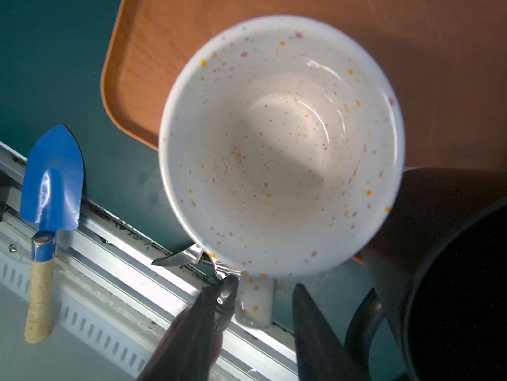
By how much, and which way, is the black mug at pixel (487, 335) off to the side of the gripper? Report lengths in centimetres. Roughly 11.4 centimetres to the right.
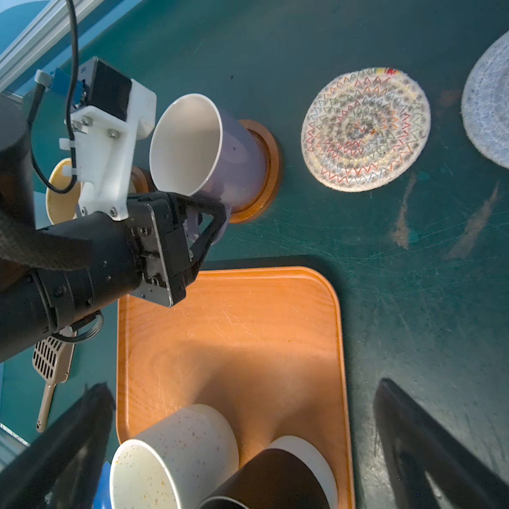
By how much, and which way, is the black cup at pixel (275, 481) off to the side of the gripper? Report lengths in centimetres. Roughly 2.9 centimetres to the right.
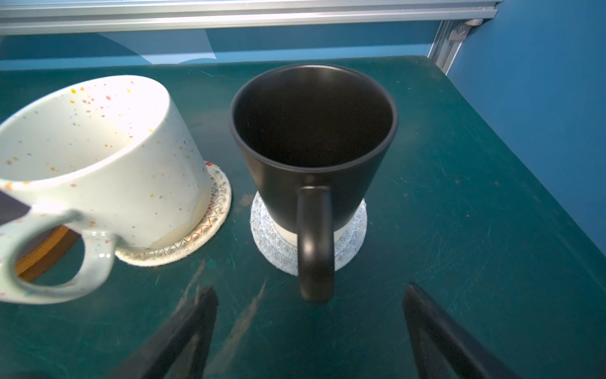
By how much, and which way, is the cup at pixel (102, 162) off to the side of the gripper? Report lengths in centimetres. Roughly 9.7 centimetres to the left.
